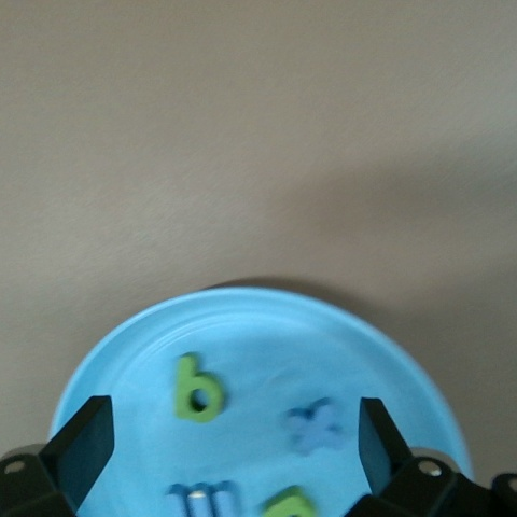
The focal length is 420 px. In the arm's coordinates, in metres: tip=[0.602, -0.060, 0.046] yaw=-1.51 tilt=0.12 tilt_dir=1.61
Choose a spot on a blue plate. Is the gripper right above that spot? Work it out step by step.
Blue plate: pixel (259, 334)
Spot straight below the gripper: (252, 379)
Gap right in the image ≈ 0.003 m
Gap up in the image ≈ 0.024 m
Image right, in the arm's axes = (cos(yaw), sin(yaw)) = (cos(-1.51), sin(-1.51)) = (0.061, -0.998)
Image up, in the arm's axes = (-sin(yaw), cos(yaw)) = (0.998, 0.061)
Move = gap right × image right + gap up × image up = 0.003 × (0.061, -0.998) + 0.024 × (0.998, 0.061) = (0.024, -0.002) m
Target = tip + move = (0.602, -0.060) + (0.024, -0.002) = (0.626, -0.062) m
Length of the move = √(0.024² + (-0.002)²) = 0.024 m
Lined up (within 0.02 m)? 0.024 ≥ 0.02, so no
